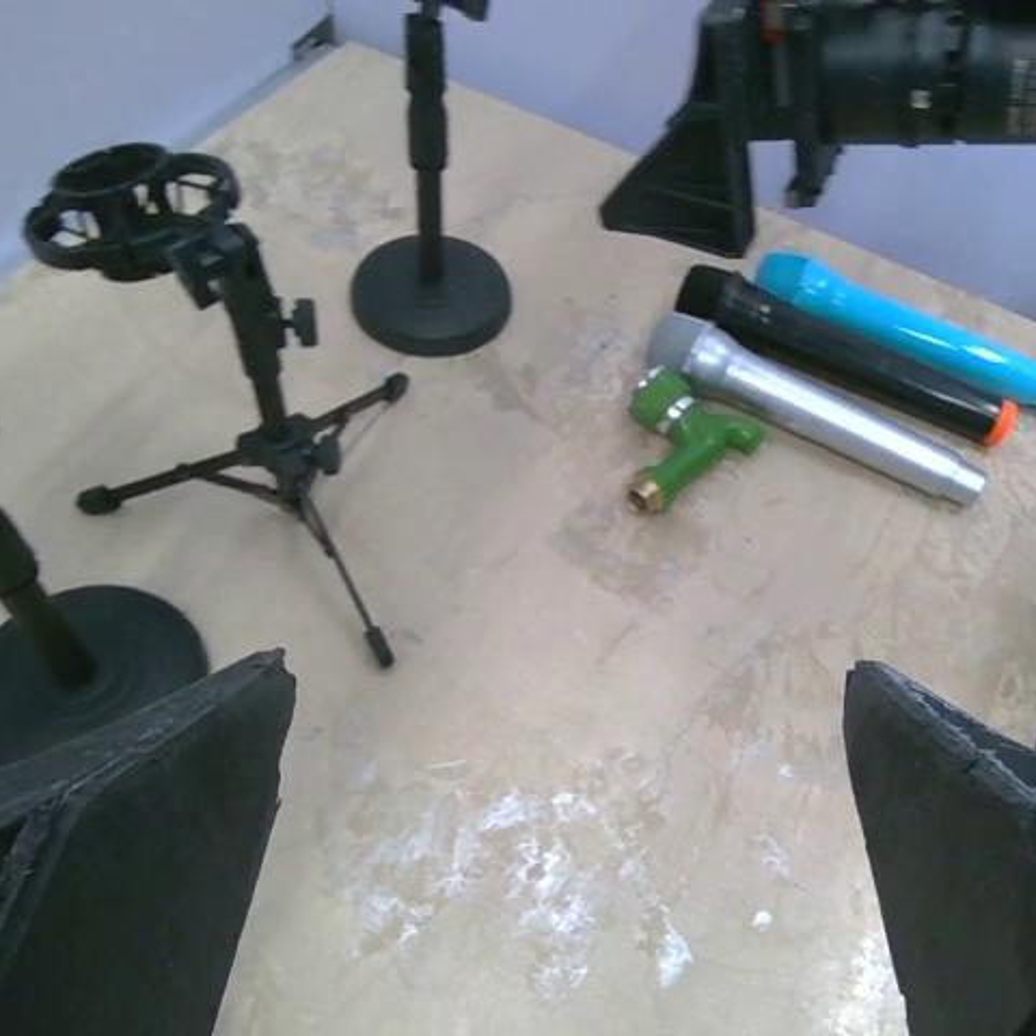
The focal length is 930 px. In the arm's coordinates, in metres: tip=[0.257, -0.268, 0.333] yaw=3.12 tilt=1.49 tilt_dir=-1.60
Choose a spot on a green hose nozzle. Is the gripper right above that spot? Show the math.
Green hose nozzle: pixel (702, 432)
Spot straight below the gripper: (518, 1025)
Gap right in the picture ≈ 0.095 m
Gap up in the picture ≈ 0.328 m
Picture right, in the arm's axes = (cos(yaw), sin(yaw)) = (cos(3.12), sin(3.12)) = (-1.000, 0.022)
Picture up, in the arm's axes = (-sin(yaw), cos(yaw)) = (-0.022, -1.000)
Move = gap right × picture right + gap up × picture up = 0.095 × (-1.000, 0.022) + 0.328 × (-0.022, -1.000) = (-0.102, -0.326) m
Goal = tip + move = (0.257, -0.268) + (-0.102, -0.326) = (0.155, -0.594) m
Distance to move = √((-0.102)² + (-0.326)²) = 0.342 m
Lined up (within 0.02 m)? 0.342 ≥ 0.02, so no
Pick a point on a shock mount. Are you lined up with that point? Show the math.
Shock mount: pixel (130, 216)
Spot straight below the gripper: (518, 1025)
Gap right in the picture ≈ -0.190 m
Gap up in the picture ≈ 0.280 m
Picture right, in the arm's axes = (cos(yaw), sin(yaw)) = (cos(3.12), sin(3.12)) = (-1.000, 0.022)
Picture up, in the arm's axes = (-sin(yaw), cos(yaw)) = (-0.022, -1.000)
Move = gap right × picture right + gap up × picture up = -0.190 × (-1.000, 0.022) + 0.280 × (-0.022, -1.000) = (0.184, -0.284) m
Goal = tip + move = (0.257, -0.268) + (0.184, -0.284) = (0.441, -0.552) m
Distance to move = √(0.184² + (-0.284)²) = 0.338 m
Lined up (within 0.02 m)? 0.338 ≥ 0.02, so no
